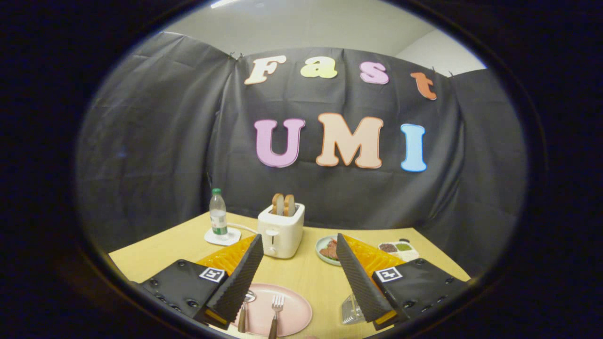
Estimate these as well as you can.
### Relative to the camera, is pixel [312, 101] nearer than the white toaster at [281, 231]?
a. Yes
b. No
b

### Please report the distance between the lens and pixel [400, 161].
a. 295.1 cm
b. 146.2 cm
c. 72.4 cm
c

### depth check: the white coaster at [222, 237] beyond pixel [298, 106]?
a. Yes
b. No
b

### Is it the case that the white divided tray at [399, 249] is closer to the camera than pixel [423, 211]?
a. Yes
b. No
a

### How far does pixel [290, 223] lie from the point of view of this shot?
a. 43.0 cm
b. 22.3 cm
a

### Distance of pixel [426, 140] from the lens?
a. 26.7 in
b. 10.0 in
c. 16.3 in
a

